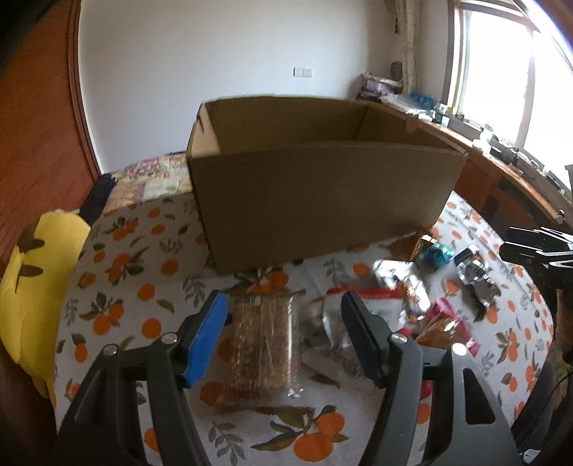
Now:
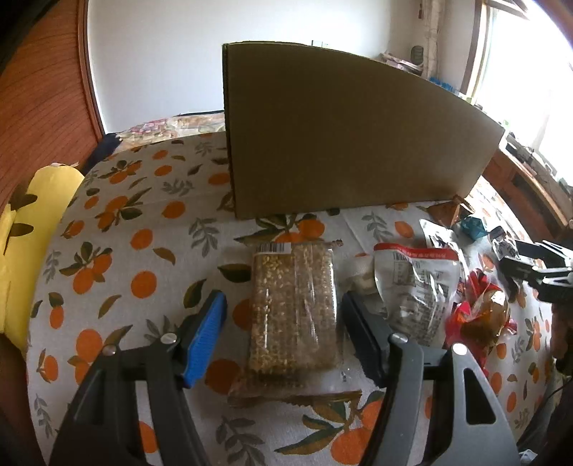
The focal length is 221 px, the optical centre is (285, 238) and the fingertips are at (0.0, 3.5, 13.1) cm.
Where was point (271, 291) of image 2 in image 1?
[244, 333]
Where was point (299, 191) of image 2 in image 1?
[268, 249]
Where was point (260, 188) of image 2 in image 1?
[232, 253]
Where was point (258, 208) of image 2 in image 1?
[234, 265]
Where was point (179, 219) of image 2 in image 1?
[174, 276]
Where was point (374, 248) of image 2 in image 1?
[327, 293]
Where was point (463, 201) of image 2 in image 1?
[427, 232]
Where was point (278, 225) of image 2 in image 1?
[251, 278]
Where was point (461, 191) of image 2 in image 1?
[427, 221]
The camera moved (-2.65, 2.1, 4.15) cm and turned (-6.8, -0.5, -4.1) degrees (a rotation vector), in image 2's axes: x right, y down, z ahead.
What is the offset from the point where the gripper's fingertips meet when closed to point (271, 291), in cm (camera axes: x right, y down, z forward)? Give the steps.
In image 1: (244, 333)
Lens distortion: too large to triangulate
Depth by eye ≈ 10.5 cm
Right of the camera = (x - centre x) · depth / focal length = (271 - 285) · 10.5 / 221 = -0.7 cm
Down from the camera = (y - centre y) · depth / focal length = (291 - 238) · 10.5 / 221 = 2.5 cm
From the fingertips = (right, down, depth) - fingertips = (-0.7, 2.5, 10.5) - (0.0, 3.5, 13.1) = (-0.7, -1.0, -2.6) cm
Between the fingers? maybe
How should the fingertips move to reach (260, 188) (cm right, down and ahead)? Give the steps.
In image 1: (232, 253)
Lens distortion: small
Without the rotation = (232, 253) rotated by (6.8, 0.5, 4.1) degrees = (234, 223)
Disparity in y = 223 - 188 = 35 px
Pixels from centre = 223 - 238 = -15 px
Depth = (focal length · move down - pixels from centre · move ahead) / disparity = (221 · 2.1 - (-15) · 4.15) / 35 = (464.1 - (-62.25)) / 35 = 526.35 / 35 = 15.0 cm
Right of the camera = (x - centre x) · depth / focal length = (260 - 285) · 15.0 / 221 = -1.7 cm
Down from the camera = (y - centre y) · depth / focal length = (188 - 238) · 15.0 / 221 = -3.4 cm
From the fingertips = (right, down, depth) - fingertips = (-1.7, -3.4, 15.0) - (0.0, 3.5, 13.1) = (-1.7, -6.9, 1.9) cm
Between the fingers? no
